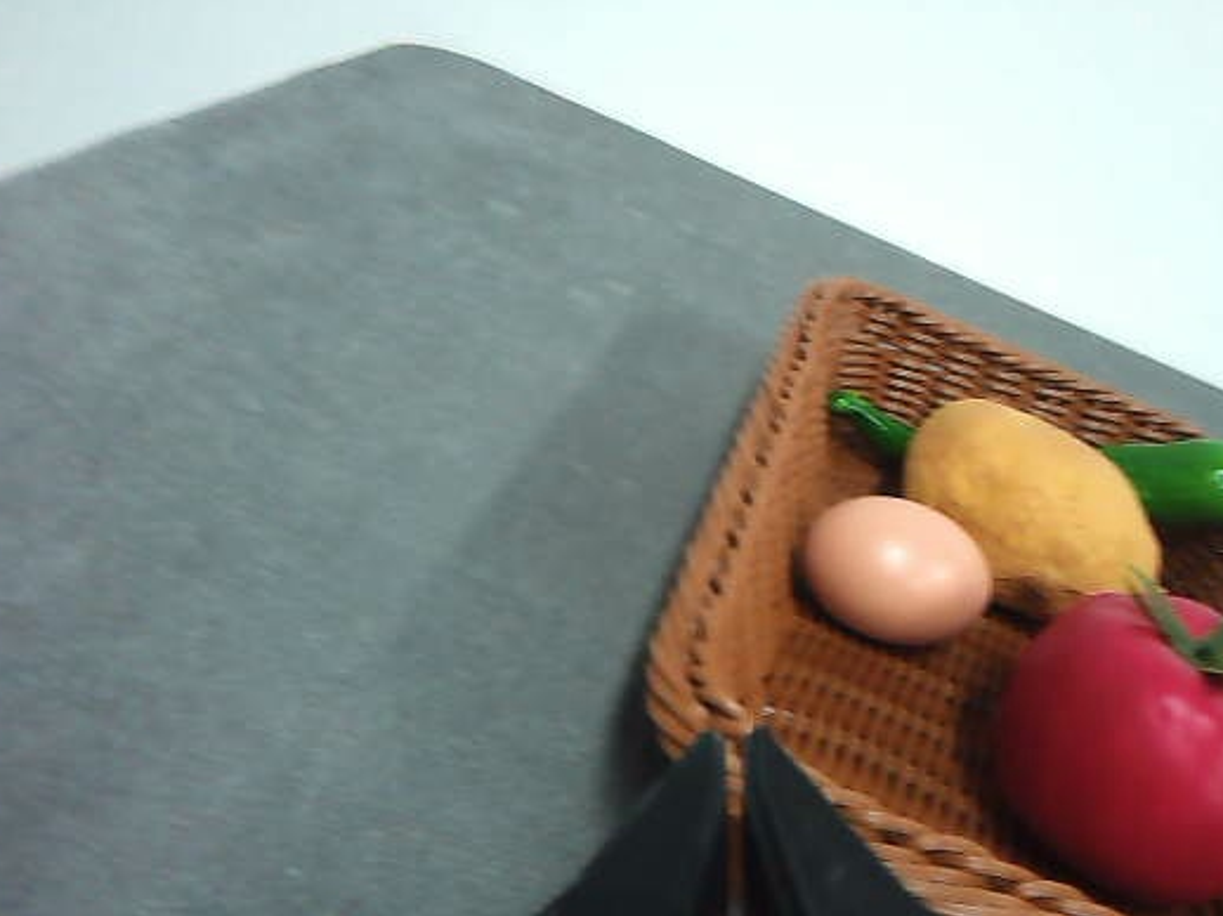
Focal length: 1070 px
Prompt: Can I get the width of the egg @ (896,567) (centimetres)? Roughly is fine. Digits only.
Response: 6

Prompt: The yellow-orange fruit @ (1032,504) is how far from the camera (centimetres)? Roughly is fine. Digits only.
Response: 34

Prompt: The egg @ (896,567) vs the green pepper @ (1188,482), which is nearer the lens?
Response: egg

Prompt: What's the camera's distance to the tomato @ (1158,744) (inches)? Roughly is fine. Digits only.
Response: 10

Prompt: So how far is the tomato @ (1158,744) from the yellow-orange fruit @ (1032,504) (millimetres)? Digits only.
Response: 111

